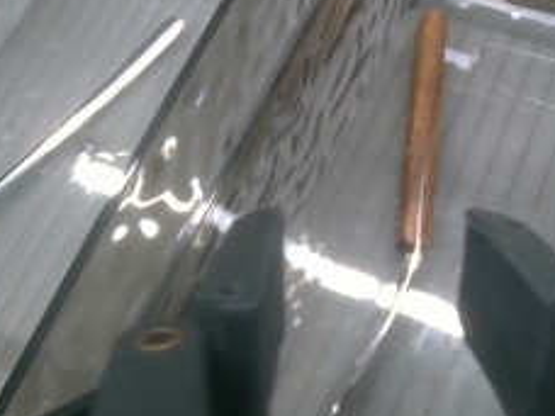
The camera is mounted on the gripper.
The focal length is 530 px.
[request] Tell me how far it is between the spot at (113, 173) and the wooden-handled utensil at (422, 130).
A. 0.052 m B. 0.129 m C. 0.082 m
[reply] B. 0.129 m
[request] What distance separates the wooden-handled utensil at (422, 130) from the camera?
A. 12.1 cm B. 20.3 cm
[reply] B. 20.3 cm
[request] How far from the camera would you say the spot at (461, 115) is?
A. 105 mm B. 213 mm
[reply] B. 213 mm
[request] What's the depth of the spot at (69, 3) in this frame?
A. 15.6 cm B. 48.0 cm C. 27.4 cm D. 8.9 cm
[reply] C. 27.4 cm
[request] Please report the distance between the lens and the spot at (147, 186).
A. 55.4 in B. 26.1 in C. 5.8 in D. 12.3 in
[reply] C. 5.8 in
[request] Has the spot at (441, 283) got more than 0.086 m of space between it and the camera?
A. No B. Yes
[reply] B. Yes
